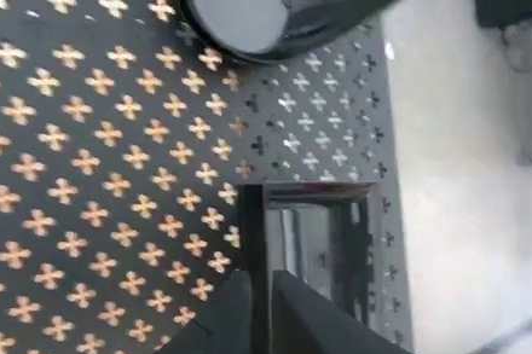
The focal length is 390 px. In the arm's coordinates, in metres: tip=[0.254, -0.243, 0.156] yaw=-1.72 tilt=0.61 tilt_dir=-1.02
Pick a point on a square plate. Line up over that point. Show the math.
Square plate: at (321, 255)
Where the gripper would land: (210, 273)
Offset right in the image ≈ 0.050 m
Offset up in the image ≈ 0.004 m
Image right, in the arm's axes = (cos(yaw), sin(yaw)) = (cos(-1.72), sin(-1.72)) = (-0.149, -0.989)
Image up, in the arm's axes = (-sin(yaw), cos(yaw)) = (0.989, -0.149)
Move = offset right × image right + offset up × image up = 0.050 × (-0.149, -0.989) + 0.004 × (0.989, -0.149) = (-0.003, -0.050) m
Target = tip + move = (0.254, -0.243) + (-0.003, -0.050) = (0.251, -0.293) m
Length of the move = √((-0.003)² + (-0.050)²) = 0.050 m
Lined up already (within 0.02 m)? 0.050 ≥ 0.02, so no
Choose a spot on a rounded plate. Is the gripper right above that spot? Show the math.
Rounded plate: at (254, 25)
Where the gripper would land: (210, 273)
Offset right in the image ≈ 0.014 m
Offset up in the image ≈ 0.089 m
Image right, in the arm's axes = (cos(yaw), sin(yaw)) = (cos(-1.72), sin(-1.72)) = (-0.149, -0.989)
Image up, in the arm's axes = (-sin(yaw), cos(yaw)) = (0.989, -0.149)
Move = offset right × image right + offset up × image up = 0.014 × (-0.149, -0.989) + 0.089 × (0.989, -0.149) = (0.086, -0.027) m
Target = tip + move = (0.254, -0.243) + (0.086, -0.027) = (0.340, -0.270) m
Length of the move = √(0.086² + (-0.027)²) = 0.090 m
Lined up (within 0.02 m)? 0.090 ≥ 0.02, so no
